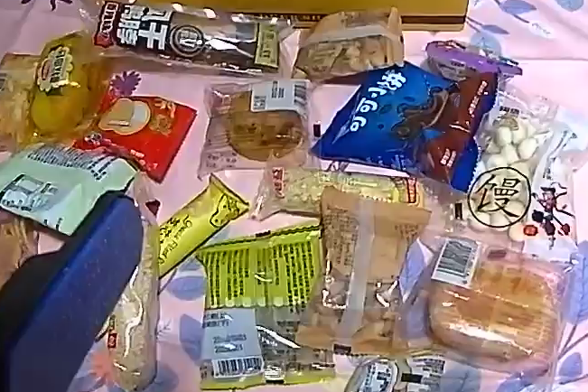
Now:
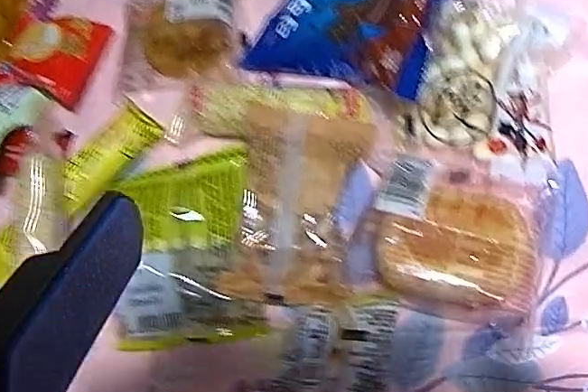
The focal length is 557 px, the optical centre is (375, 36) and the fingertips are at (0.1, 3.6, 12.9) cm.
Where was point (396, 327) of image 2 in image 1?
[443, 373]
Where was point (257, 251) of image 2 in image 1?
[332, 310]
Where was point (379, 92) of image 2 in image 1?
[435, 183]
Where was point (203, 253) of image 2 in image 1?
[283, 310]
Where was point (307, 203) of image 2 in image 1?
[375, 273]
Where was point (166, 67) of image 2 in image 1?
[248, 150]
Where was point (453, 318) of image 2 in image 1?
[489, 368]
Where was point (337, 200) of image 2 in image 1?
[399, 270]
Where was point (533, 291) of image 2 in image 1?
[555, 347]
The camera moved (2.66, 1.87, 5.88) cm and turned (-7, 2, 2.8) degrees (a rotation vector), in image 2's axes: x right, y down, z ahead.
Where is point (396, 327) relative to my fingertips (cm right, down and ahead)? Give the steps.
Same point in image 1: (443, 373)
Lens distortion: too large to triangulate
Estimated depth: about 23.6 cm
Right of the camera: about 1.0 cm
Down from the camera: about 13.7 cm
Offset = (right, down, depth) - fingertips = (1.0, 13.7, 23.6) - (0.1, 3.6, 12.9) = (0.9, 10.1, 10.7) cm
Between the fingers? no
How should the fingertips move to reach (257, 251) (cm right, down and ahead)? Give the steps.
Same point in image 1: (332, 310)
Lens distortion: too large to triangulate
Estimated depth: about 23.6 cm
Right of the camera: about -5.3 cm
Down from the camera: about 9.8 cm
Offset = (right, down, depth) - fingertips = (-5.3, 9.8, 23.6) - (0.1, 3.6, 12.9) = (-5.4, 6.2, 10.7) cm
Between the fingers? no
